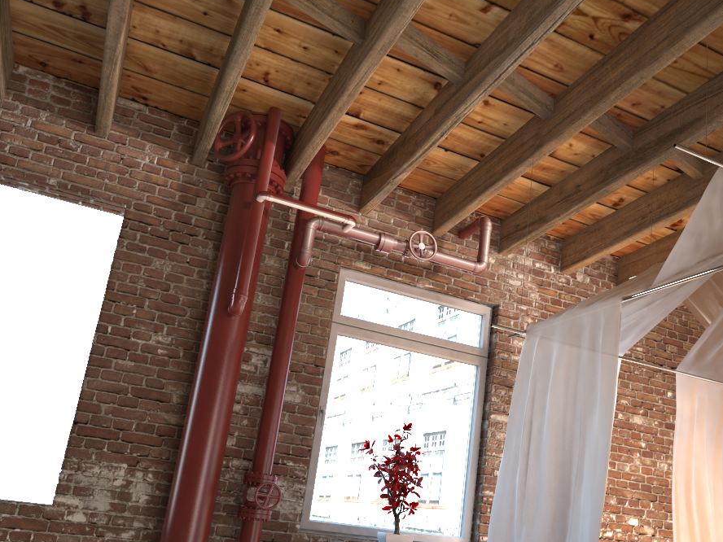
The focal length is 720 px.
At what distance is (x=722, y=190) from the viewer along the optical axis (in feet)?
10.2

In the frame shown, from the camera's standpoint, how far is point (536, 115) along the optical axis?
4300 millimetres

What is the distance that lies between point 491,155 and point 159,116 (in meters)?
2.16

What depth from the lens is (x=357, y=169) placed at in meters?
5.17

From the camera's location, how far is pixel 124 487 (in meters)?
4.13

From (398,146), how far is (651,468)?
330 cm

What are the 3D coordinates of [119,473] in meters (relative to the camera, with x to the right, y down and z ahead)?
(-1.38, 1.16, 4.14)

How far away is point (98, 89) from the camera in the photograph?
469 cm

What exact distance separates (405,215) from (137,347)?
6.85 feet

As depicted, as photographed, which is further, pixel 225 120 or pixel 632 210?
pixel 632 210

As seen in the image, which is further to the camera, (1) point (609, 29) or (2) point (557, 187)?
(2) point (557, 187)

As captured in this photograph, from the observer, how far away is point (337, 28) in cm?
370

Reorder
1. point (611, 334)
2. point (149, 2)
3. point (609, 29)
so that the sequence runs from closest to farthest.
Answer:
point (611, 334), point (609, 29), point (149, 2)

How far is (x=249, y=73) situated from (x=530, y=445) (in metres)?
2.64

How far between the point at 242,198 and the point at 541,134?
6.07ft

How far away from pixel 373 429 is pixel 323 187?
5.64 feet

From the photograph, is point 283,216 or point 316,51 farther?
point 283,216

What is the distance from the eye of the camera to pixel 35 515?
3.94 metres

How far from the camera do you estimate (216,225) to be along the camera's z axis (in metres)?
4.75

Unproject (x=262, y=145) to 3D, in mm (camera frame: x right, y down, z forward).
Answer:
(-606, -767, 4533)

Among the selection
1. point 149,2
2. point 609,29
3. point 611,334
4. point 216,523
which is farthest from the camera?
point 216,523

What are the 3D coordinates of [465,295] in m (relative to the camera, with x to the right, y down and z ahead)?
(0.78, 0.19, 5.32)

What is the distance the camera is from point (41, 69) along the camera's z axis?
4568 mm
